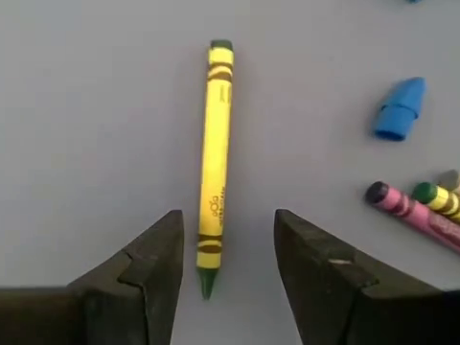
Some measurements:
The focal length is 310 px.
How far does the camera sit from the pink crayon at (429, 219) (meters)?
0.111 m
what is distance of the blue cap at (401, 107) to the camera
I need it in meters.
0.110 m
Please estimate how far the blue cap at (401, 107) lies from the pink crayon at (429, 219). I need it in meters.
0.041 m
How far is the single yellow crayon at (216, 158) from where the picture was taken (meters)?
0.109 m
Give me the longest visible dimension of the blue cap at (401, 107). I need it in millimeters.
24 mm
